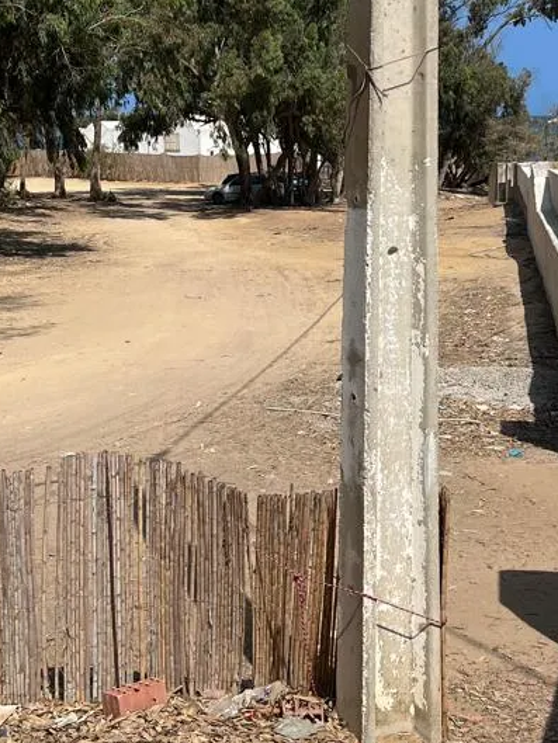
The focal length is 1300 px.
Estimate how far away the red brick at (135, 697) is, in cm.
479.3
